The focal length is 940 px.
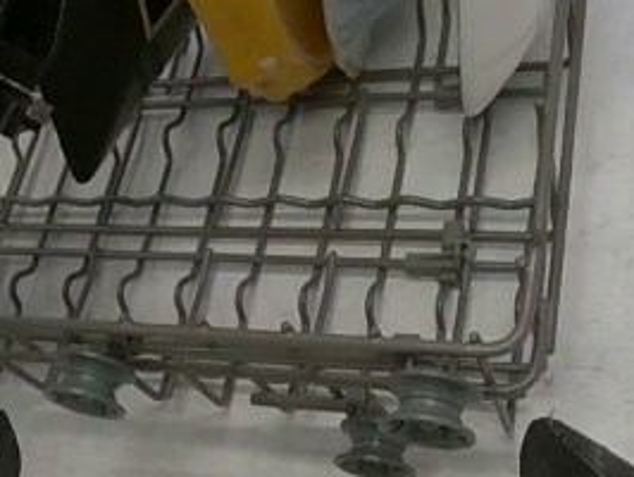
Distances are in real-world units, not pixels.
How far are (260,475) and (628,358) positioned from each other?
0.492ft

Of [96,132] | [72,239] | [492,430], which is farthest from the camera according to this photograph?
[72,239]

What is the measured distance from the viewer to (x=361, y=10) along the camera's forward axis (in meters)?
0.38

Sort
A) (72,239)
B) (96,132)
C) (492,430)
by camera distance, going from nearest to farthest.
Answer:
(492,430)
(96,132)
(72,239)

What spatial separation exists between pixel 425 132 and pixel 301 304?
0.321 feet

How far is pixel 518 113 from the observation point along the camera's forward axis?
0.41m

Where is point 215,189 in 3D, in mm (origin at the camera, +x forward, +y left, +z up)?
(438, 47, 22)

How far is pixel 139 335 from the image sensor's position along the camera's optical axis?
31.4 cm

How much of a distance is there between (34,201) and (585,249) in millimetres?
265

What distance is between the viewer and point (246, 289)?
41.1 cm

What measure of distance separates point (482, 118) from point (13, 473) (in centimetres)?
30.9

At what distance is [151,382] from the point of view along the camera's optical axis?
40.4cm

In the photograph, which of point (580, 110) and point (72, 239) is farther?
point (72, 239)

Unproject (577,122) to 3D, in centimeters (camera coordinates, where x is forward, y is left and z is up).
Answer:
(40.6, -11.1, 4.8)

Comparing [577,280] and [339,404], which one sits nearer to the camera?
[339,404]

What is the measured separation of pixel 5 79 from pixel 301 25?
0.12 meters

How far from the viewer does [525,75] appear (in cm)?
41.9

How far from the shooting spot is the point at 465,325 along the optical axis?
1.217ft

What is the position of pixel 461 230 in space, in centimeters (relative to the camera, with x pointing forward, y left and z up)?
(38.9, -5.9, 0.3)

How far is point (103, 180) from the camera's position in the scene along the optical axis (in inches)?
18.34

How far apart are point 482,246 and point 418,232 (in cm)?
2.8

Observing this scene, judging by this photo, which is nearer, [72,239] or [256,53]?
[256,53]

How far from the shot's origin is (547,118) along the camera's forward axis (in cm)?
39.5
